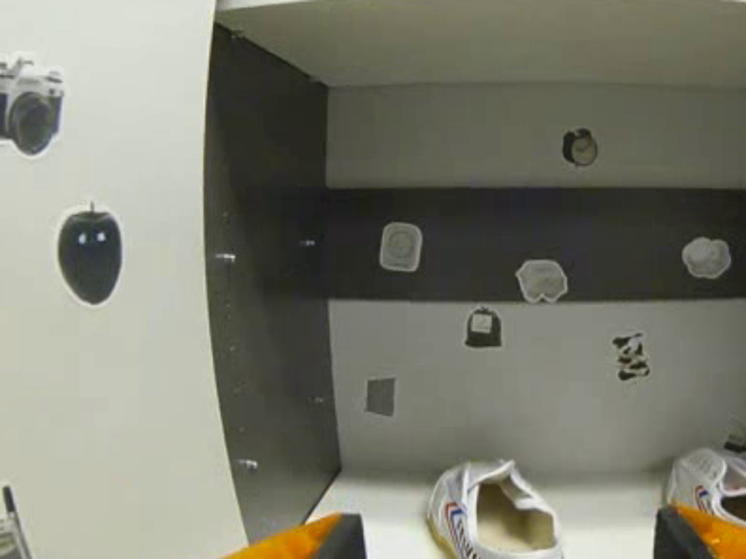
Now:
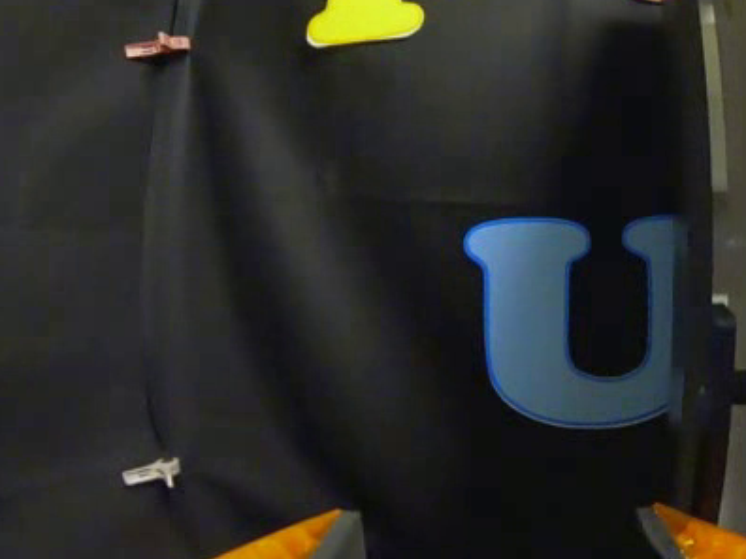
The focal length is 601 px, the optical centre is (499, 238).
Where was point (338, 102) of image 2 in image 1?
hidden
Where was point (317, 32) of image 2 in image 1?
hidden
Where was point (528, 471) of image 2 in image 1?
hidden
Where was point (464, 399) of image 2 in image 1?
hidden
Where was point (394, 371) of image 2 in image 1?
hidden
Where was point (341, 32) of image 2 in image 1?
hidden
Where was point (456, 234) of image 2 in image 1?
hidden
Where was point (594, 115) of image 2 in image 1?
hidden
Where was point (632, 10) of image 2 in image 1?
out of view
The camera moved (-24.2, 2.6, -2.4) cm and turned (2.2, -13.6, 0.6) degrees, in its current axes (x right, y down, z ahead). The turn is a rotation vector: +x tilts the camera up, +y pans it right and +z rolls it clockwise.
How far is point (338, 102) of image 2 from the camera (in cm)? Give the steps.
Same point in image 1: hidden, so can't triangulate
Depth ≈ 86.9 cm
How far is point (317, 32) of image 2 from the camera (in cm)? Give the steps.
Same point in image 1: hidden, so can't triangulate
Depth ≈ 86.7 cm
